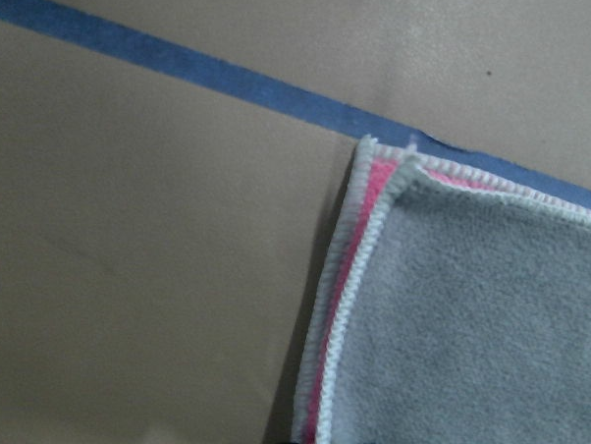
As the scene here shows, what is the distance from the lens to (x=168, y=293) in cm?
14.6

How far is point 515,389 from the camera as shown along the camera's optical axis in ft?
0.56

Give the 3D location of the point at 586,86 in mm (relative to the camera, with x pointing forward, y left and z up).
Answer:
(178, -114, 53)

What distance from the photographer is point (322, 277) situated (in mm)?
154

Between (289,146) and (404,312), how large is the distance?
0.229 ft

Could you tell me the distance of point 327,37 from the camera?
0.507 ft

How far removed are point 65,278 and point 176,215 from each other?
0.124 ft

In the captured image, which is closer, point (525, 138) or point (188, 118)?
point (188, 118)

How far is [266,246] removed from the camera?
152 millimetres

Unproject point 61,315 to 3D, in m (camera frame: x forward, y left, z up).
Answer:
(0.139, 0.071, -0.029)

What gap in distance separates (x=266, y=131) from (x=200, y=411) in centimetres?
9.4

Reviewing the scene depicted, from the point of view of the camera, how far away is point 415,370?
6.28 inches

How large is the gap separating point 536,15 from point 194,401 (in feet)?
0.61

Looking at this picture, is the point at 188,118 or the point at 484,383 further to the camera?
the point at 484,383

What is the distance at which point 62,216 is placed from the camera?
0.454 feet

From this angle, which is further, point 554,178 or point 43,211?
point 554,178

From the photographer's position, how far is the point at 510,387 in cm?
16.9

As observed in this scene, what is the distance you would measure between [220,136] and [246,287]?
0.05 metres

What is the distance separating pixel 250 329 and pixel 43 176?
79mm

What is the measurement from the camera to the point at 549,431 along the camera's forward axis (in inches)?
6.79

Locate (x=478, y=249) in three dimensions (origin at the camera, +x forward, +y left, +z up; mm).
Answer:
(164, -66, -10)
